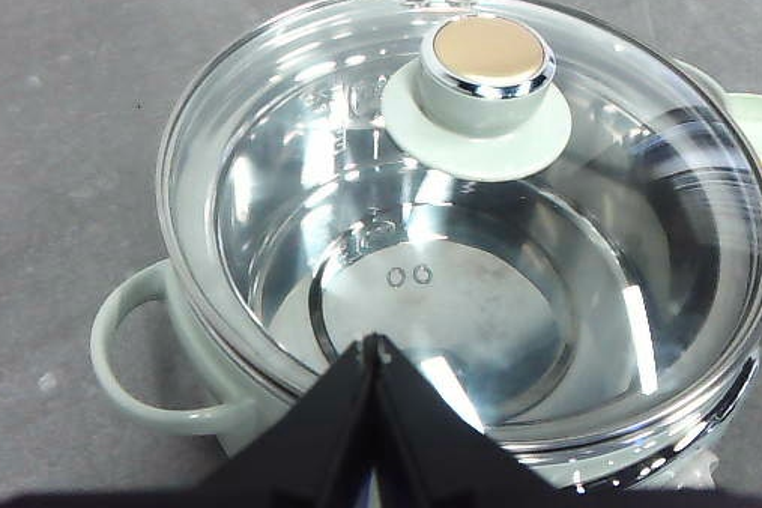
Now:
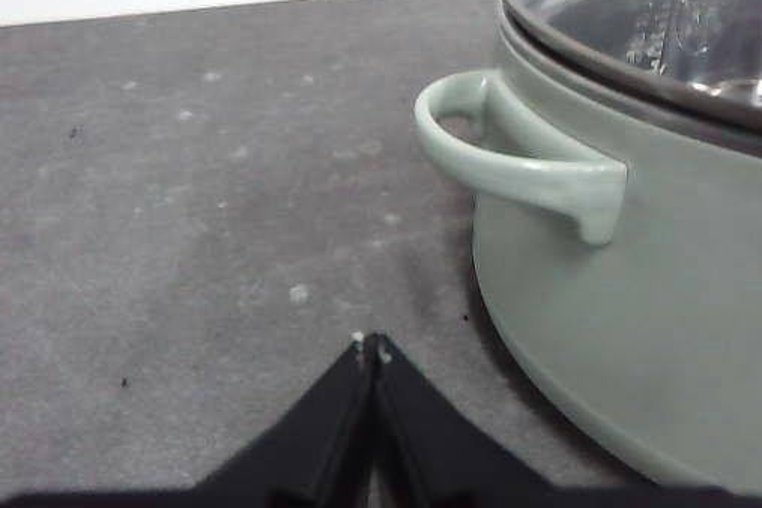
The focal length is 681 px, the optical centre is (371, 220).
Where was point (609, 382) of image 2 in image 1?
hidden
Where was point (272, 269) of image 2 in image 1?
[19, 357]
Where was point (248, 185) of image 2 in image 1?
out of view
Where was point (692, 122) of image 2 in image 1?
[282, 397]
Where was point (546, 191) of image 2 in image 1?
[194, 431]
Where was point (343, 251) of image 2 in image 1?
[87, 323]
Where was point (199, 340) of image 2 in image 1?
out of view
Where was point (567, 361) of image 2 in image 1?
hidden
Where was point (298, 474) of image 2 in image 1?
on the gripper
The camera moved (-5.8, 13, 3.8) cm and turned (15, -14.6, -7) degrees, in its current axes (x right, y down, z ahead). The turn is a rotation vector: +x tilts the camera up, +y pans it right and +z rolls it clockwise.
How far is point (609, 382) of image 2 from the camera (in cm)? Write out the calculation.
Same point in image 1: hidden, so can't triangulate
Depth by eye ≈ 20.5 cm
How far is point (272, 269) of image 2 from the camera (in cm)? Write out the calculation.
Same point in image 1: (19, 357)
Lens distortion: small
Corrected for the turn = (19, 357) rotated by (-15, 14.6, 7) degrees = (175, 499)
Parallax in y = 499 − 269 = 230 px
Pixels from centre = 499 − 220 = 279 px
Depth = (focal length × move down − pixels from centre × move ahead) ÷ parallax = (681 × 13 − 279 × 3.8) ÷ 230 = (8853 − 1060.2) ÷ 230 = 7792.8 ÷ 230 = 33.9 cm
